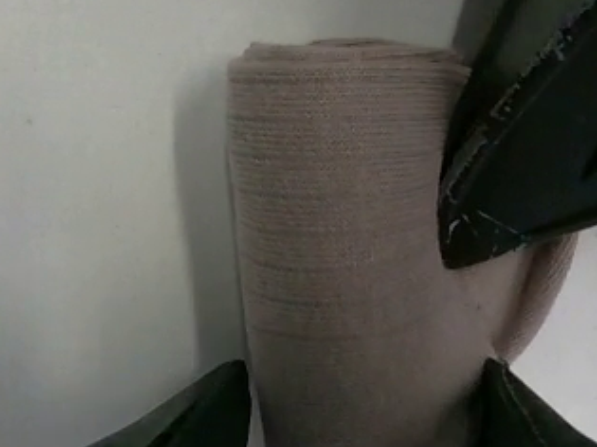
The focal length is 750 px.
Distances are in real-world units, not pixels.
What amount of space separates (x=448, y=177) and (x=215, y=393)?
5.4cm

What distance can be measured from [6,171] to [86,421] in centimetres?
5.1

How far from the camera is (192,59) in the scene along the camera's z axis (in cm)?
14.0

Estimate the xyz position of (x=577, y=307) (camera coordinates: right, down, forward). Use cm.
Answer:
(6.9, 2.1, 17.8)

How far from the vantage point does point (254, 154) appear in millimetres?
110

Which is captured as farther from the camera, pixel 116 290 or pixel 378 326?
pixel 116 290

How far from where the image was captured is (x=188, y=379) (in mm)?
155

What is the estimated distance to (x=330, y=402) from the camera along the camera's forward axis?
0.129 metres

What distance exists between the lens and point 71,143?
138 millimetres

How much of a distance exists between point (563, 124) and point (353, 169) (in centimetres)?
3.3

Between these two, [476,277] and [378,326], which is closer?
[378,326]

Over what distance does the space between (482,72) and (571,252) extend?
5.7 cm

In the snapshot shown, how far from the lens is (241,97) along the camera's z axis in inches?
4.35

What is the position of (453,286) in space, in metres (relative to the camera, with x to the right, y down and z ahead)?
(0.030, 0.012, 0.139)

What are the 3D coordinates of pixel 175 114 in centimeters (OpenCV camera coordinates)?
(-2.2, -2.0, 14.1)

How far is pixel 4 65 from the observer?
0.433 feet

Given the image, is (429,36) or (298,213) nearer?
(298,213)

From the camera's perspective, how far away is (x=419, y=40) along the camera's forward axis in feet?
0.494

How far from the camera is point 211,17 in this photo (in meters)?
0.139

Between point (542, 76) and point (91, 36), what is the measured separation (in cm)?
7.6

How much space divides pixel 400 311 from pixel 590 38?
5.4 cm
